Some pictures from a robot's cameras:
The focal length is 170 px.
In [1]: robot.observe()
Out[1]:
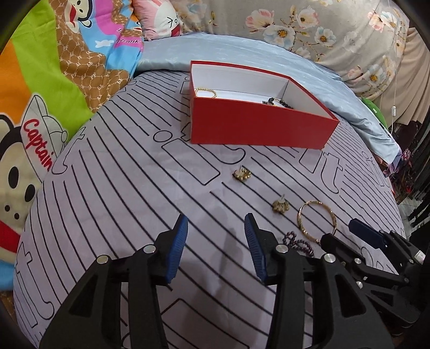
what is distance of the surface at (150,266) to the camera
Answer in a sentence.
Its depth is about 6.6 cm.

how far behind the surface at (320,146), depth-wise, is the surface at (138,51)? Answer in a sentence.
It's 11.2 cm deeper.

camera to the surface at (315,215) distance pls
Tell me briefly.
Maybe 16.9 cm.

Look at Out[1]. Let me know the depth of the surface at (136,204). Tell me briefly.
Looks like 14.7 cm.

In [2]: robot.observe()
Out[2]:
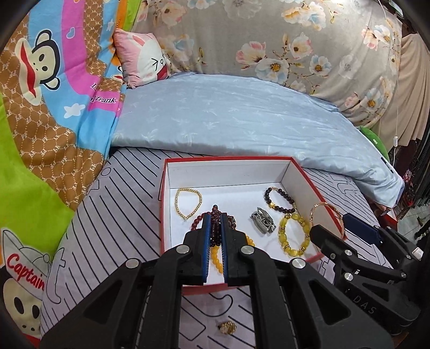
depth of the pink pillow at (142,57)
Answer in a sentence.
The camera is 60.6 cm from the pink pillow at (142,57).

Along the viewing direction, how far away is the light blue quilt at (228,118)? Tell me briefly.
Estimated at 45.5 cm.

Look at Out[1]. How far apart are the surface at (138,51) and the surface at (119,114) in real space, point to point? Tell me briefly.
Roughly 30.9 cm.

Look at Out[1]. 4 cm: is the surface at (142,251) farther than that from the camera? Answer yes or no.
yes

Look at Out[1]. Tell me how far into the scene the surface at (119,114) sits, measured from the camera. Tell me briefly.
22.8 cm, roughly.

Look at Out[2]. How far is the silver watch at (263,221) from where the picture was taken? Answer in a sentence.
That's 24.0 cm.

